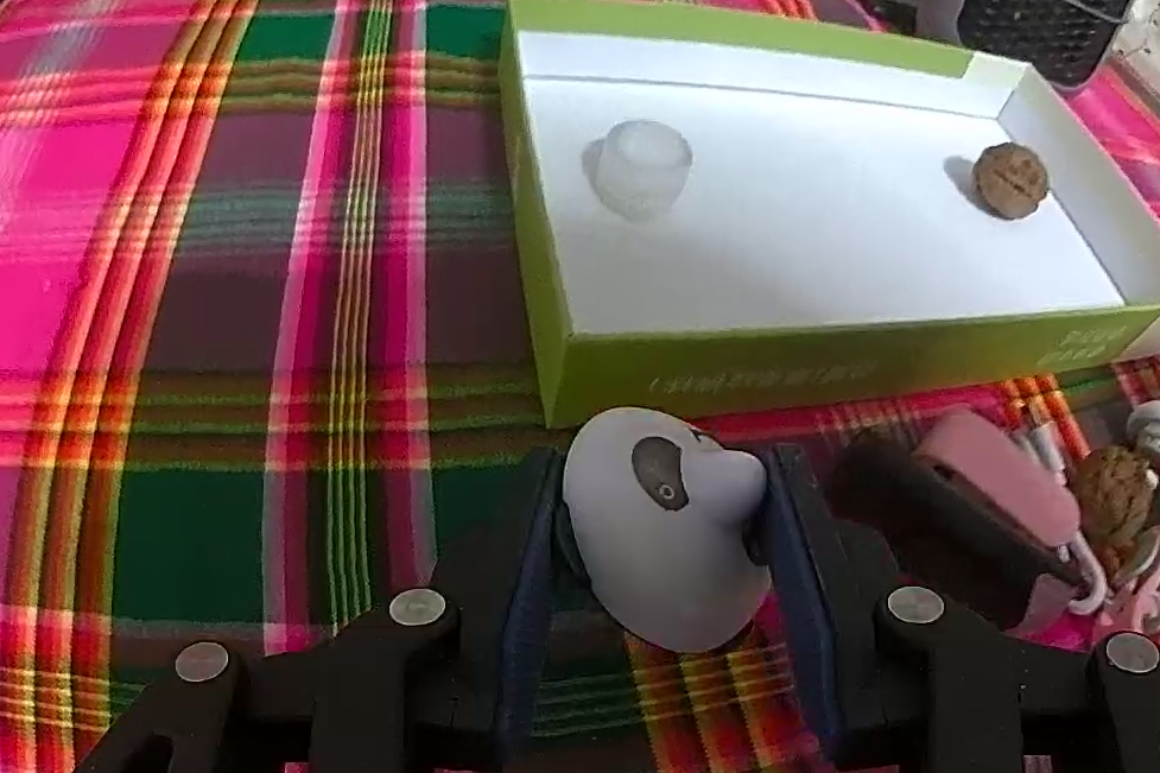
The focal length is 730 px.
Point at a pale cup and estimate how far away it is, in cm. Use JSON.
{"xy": [642, 169], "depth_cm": 20.9}
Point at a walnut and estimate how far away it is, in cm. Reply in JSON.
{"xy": [1009, 182], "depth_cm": 26.0}
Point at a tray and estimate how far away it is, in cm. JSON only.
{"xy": [1077, 359], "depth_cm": 21.6}
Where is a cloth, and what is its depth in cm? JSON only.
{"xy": [128, 304], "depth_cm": 15.9}
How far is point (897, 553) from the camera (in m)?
0.152
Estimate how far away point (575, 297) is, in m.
0.195
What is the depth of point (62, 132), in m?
0.189
